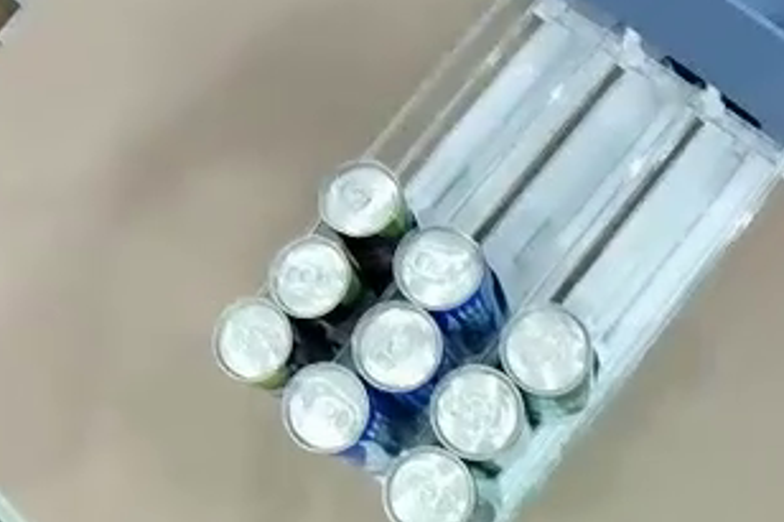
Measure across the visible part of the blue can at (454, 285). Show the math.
True size ≈ 4.4 cm
Edges: (428, 312), (482, 258)
Apparent size = √((482 − 428)² + (312 − 258)²) = 76 px
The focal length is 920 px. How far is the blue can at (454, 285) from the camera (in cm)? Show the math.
Depth = focal length × true size / apparent size = 920 × 4.4 / 76 = 53.3 cm
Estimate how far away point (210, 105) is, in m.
0.730
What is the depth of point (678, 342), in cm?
64.6
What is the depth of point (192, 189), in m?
0.719
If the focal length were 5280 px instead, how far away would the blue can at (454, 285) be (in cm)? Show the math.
Depth = focal length × true size / apparent size = 5280 × 4.4 / 76 = 305.7 cm
